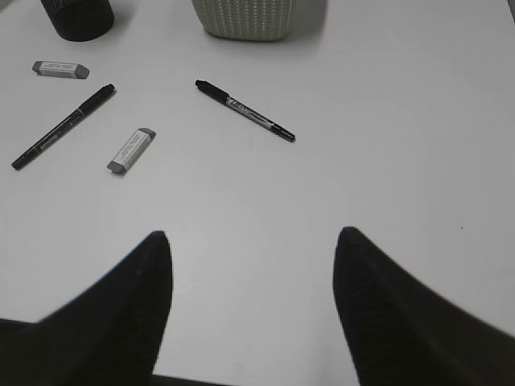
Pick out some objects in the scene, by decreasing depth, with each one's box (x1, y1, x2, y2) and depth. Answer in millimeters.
- black cup: [41, 0, 114, 42], 492 mm
- gray eraser: [32, 61, 89, 79], 475 mm
- gray woven basket: [192, 0, 299, 41], 472 mm
- black marker pen: [196, 80, 295, 142], 458 mm
- black marker pen: [11, 84, 115, 170], 457 mm
- gray eraser: [107, 128, 156, 174], 417 mm

